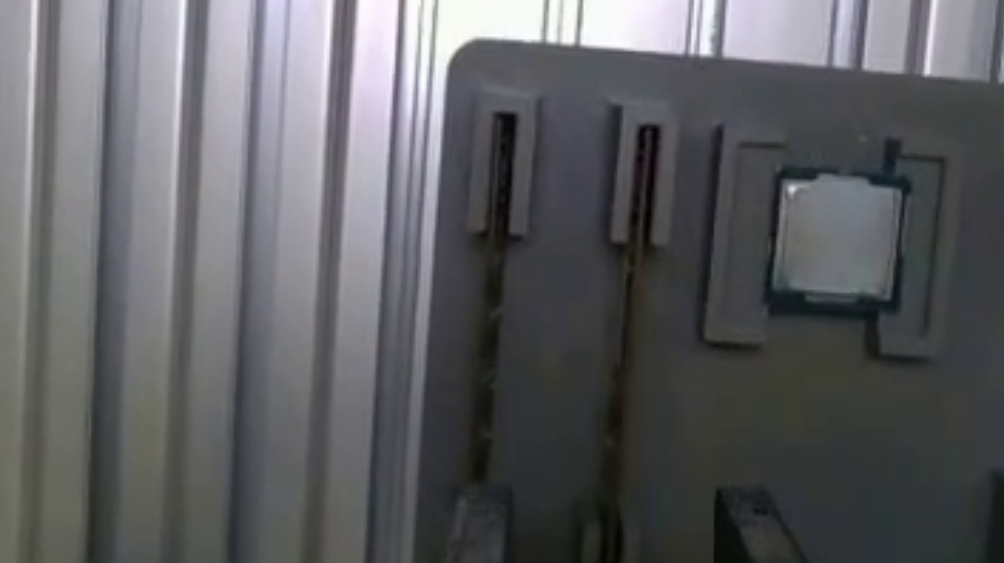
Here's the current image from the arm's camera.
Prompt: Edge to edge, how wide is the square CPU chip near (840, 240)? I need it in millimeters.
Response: 33 millimeters wide.

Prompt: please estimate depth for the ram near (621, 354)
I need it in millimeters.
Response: Roughly 301 millimeters from the viewpoint.

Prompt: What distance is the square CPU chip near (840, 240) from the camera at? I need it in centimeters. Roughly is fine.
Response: Maybe 29 centimeters.

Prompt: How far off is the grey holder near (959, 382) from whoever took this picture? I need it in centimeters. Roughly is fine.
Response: Somewhere near 31 centimeters.

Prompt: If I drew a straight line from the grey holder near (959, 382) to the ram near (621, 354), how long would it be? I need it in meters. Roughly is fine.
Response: Estimated: 0.09 meters.

